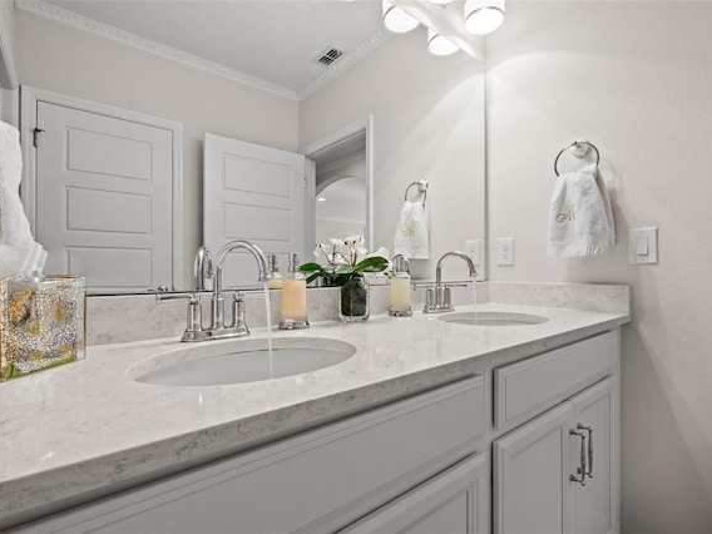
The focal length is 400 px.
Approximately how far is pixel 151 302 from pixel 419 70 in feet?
4.35

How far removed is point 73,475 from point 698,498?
1653 millimetres

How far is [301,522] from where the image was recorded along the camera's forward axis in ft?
1.56

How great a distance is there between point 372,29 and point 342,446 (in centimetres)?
133

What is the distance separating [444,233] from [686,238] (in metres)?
0.78

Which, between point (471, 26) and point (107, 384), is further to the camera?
point (471, 26)

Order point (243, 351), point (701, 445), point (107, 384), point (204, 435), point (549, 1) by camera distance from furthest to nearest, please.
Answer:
point (549, 1)
point (701, 445)
point (243, 351)
point (107, 384)
point (204, 435)

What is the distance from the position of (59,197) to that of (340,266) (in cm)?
69

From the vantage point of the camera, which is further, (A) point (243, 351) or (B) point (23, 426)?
(A) point (243, 351)

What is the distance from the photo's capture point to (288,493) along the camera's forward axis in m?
0.47

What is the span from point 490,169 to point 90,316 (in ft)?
5.13

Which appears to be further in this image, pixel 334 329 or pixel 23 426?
pixel 334 329

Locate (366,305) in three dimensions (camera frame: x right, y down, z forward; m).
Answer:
(0.03, 0.11, 1.16)

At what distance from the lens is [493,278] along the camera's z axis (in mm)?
1724

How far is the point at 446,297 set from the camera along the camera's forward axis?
1.44 meters

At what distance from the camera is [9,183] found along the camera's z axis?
2.24ft

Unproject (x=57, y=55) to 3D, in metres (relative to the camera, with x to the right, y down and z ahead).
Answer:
(-0.59, -0.42, 0.78)

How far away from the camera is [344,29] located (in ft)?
4.15

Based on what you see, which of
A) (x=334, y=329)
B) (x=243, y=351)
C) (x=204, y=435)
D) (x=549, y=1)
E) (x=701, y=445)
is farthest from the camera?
(x=549, y=1)

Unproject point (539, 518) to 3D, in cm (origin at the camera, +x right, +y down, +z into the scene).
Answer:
(42, 57, 90)

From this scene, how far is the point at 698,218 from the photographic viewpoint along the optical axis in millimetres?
1201

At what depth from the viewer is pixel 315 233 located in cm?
119

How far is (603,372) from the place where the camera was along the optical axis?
1.21 metres
